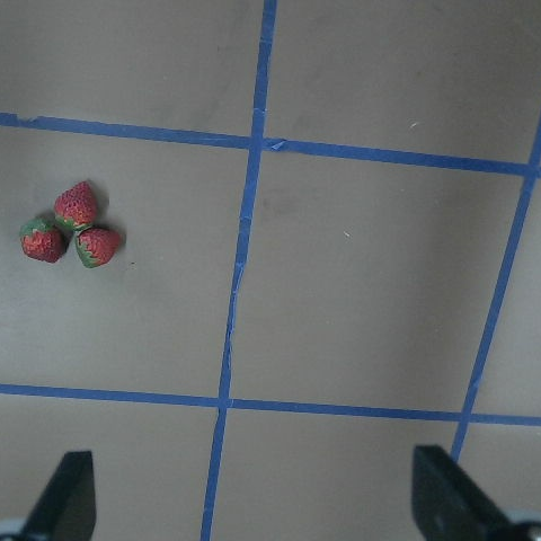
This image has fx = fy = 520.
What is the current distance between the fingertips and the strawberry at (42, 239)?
30.1 centimeters
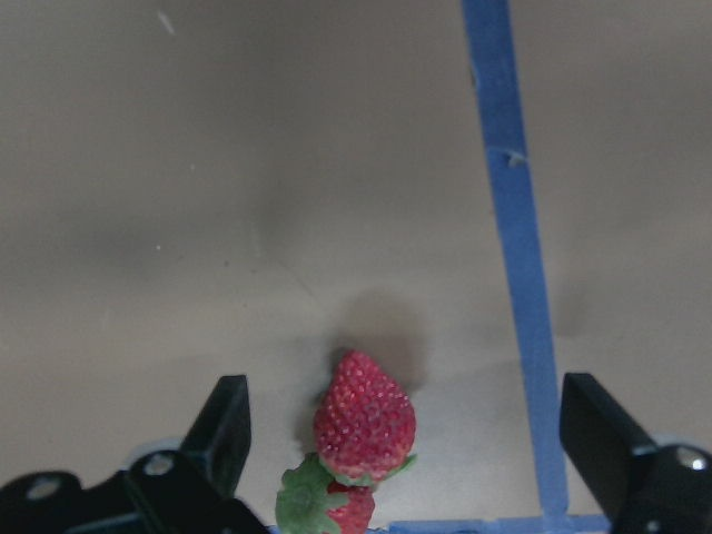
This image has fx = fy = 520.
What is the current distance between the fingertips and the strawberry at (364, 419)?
1.7 centimeters
